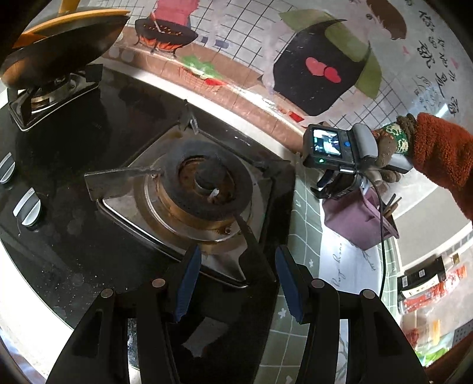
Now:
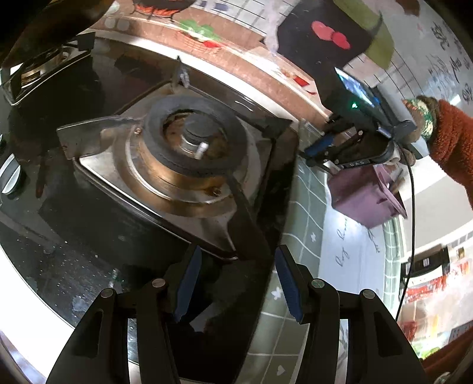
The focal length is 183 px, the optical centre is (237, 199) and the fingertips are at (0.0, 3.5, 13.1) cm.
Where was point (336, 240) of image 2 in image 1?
[332, 264]
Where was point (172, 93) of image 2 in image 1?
[181, 135]
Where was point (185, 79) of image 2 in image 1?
[195, 125]
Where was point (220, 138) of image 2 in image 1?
[228, 181]
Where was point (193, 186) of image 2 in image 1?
[207, 227]
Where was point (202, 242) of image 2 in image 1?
[216, 273]
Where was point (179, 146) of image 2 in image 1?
[193, 190]
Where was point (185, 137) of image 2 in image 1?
[198, 183]
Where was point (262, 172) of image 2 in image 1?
[264, 209]
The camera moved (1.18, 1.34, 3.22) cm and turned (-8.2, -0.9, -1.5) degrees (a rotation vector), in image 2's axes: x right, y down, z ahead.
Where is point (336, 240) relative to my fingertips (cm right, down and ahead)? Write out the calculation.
Same point in image 1: (332, 264)
Lens distortion: too large to triangulate
Estimated depth ≈ 26.9 cm
Right of the camera ≈ 16.6 cm
Down from the camera ≈ 6.9 cm
Offset = (right, down, depth) − fingertips = (16.6, 6.9, 26.9) − (0.0, 3.5, 13.1) = (16.6, 3.4, 13.8) cm
Is that point where the fingertips would close? no
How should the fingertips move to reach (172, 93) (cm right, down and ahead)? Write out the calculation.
Same point in image 1: (181, 135)
Lens distortion: too large to triangulate
Estimated depth ≈ 21.8 cm
Right of the camera ≈ -9.4 cm
Down from the camera ≈ -15.4 cm
Offset = (right, down, depth) − fingertips = (-9.4, -15.4, 21.8) − (0.0, 3.5, 13.1) = (-9.4, -18.9, 8.7) cm
Is that point where the fingertips would close? no
